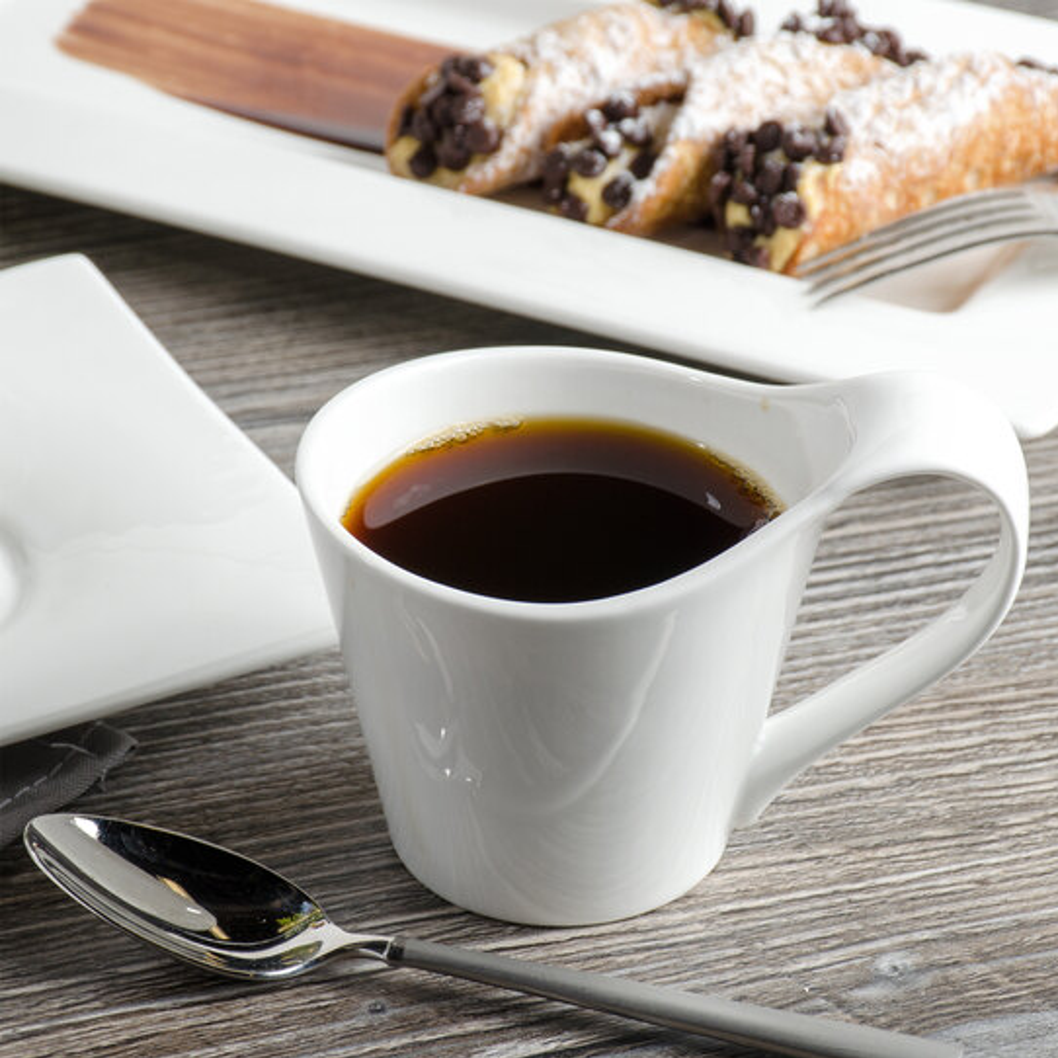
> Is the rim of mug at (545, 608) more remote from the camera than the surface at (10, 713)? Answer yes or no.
no
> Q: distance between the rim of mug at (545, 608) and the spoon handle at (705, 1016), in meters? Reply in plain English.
My estimate is 0.075 metres.
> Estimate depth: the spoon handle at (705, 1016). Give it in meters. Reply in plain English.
Looks like 0.383 metres.
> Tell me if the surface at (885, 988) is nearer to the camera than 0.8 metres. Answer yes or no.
yes
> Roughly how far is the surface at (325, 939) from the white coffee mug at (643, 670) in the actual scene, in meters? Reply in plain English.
I get 0.077 metres.
